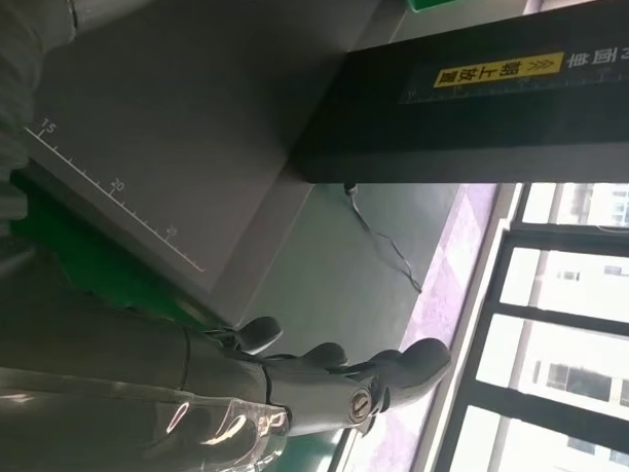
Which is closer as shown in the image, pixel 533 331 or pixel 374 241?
pixel 374 241

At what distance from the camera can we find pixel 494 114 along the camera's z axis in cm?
28.3

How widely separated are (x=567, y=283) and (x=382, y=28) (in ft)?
7.466

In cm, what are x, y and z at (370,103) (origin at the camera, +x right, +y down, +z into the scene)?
(4.6, -10.8, 36.0)

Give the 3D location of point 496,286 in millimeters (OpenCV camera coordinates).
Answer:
(1009, 279, 2402)

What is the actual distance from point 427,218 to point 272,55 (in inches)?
15.11

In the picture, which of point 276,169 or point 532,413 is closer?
point 276,169

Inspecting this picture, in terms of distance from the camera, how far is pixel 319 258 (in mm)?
463

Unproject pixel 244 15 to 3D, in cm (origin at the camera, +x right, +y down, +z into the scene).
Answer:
(-5.2, -16.3, 33.0)

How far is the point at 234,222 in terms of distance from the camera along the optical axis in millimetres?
340

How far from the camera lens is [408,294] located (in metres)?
0.632

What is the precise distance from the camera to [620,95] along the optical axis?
9.51 inches

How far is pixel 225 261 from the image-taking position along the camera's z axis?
33.7 cm

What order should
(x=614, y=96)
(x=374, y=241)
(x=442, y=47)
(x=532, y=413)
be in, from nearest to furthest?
(x=614, y=96) → (x=442, y=47) → (x=374, y=241) → (x=532, y=413)

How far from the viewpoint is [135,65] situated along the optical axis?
268 millimetres

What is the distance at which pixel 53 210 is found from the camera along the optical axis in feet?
0.830

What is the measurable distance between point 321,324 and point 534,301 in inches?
87.24

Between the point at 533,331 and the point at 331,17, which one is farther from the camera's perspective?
the point at 533,331

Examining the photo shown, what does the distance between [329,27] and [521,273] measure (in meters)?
2.357

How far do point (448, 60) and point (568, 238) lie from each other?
2.312 meters

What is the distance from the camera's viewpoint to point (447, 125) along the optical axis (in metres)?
0.300

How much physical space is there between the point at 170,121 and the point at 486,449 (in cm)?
234.4

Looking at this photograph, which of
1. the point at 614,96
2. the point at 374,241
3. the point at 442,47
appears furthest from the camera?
the point at 374,241
